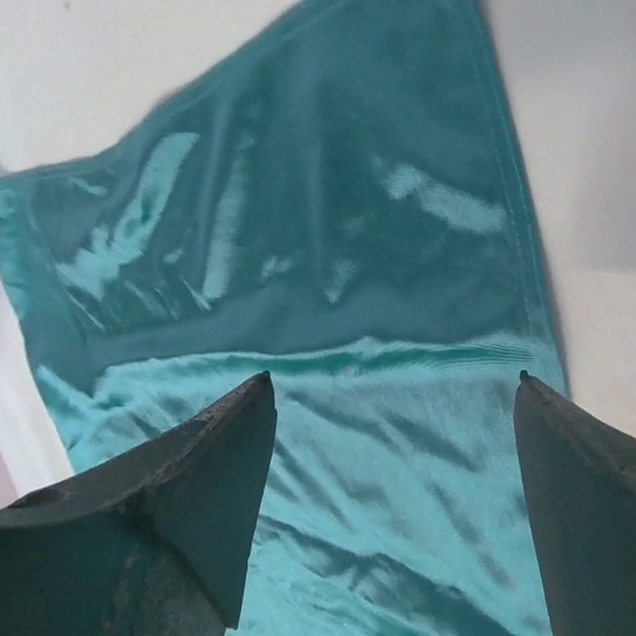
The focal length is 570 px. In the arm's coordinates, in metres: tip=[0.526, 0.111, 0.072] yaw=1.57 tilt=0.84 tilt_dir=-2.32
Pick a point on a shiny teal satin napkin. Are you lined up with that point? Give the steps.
Shiny teal satin napkin: pixel (294, 237)
Going straight down, the gripper lands at: (498, 324)
Error right in the picture ≈ -0.096 m
Error up in the picture ≈ 0.016 m
Picture right, in the arm's axes = (cos(yaw), sin(yaw)) = (cos(1.57), sin(1.57)) = (0.001, 1.000)
Picture up, in the arm's axes = (-sin(yaw), cos(yaw)) = (-1.000, 0.001)
Move = error right * picture right + error up * picture up = -0.096 * (0.001, 1.000) + 0.016 * (-1.000, 0.001) = (-0.016, -0.096) m
Goal = tip + move = (0.526, 0.111) + (-0.016, -0.096) = (0.510, 0.015) m
Distance to move = sqrt((-0.016)^2 + (-0.096)^2) = 0.097 m
Lined up (within 0.02 m)? 0.097 >= 0.02, so no
